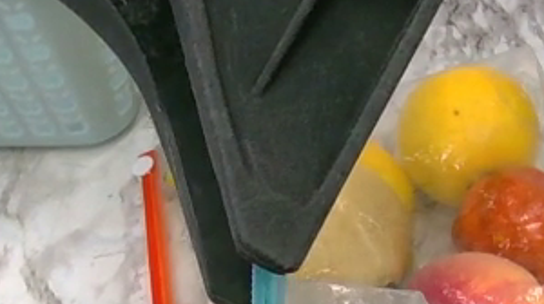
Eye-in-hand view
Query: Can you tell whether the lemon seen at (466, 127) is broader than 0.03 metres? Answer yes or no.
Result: Yes
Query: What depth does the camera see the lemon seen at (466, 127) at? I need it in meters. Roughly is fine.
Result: 0.38
